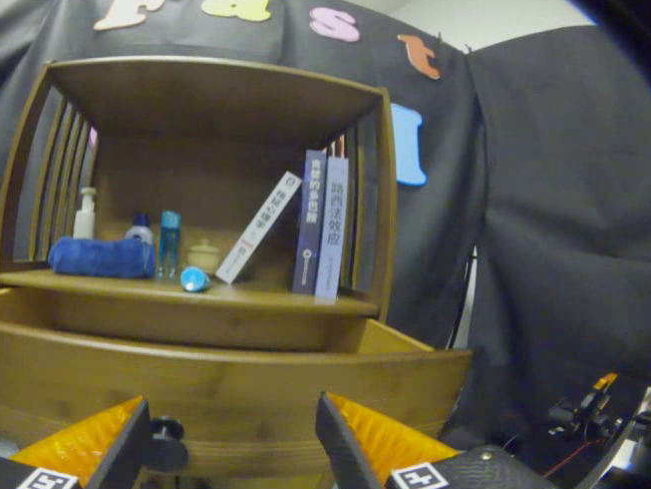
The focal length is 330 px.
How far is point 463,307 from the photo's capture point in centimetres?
120.4

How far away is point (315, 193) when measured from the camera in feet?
1.77

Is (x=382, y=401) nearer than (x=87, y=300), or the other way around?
(x=382, y=401)

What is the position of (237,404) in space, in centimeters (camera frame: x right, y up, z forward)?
(-5.2, -11.9, 18.3)

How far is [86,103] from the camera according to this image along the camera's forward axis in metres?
0.43

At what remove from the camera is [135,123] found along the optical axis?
0.57m

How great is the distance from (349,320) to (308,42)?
97.8cm

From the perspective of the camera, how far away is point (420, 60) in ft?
3.63

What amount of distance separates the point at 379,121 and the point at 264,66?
0.20m

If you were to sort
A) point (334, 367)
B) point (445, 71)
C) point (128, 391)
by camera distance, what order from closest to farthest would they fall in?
point (128, 391) → point (334, 367) → point (445, 71)

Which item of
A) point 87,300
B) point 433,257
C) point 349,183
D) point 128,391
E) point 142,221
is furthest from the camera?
point 433,257

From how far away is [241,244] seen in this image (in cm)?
56.2

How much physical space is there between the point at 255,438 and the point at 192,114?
0.63 meters

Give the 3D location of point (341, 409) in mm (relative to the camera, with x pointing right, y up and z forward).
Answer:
(12, -84, 131)

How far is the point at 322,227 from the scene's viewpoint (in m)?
0.53

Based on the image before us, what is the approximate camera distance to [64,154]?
42.6 centimetres

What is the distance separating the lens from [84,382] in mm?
148

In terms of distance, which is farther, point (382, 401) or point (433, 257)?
point (433, 257)

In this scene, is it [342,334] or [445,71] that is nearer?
[342,334]

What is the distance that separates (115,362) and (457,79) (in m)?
1.60

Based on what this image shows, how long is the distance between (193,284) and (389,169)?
33.3 cm

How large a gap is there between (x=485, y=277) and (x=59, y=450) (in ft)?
4.28

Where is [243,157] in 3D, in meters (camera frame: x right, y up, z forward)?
(-0.184, 0.243, 0.741)
